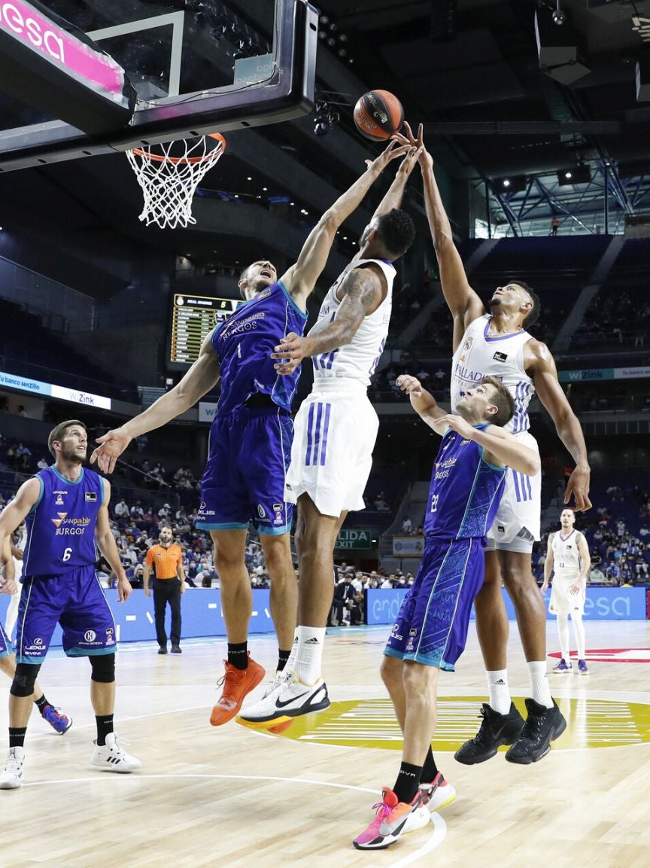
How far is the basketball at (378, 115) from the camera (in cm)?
480.1
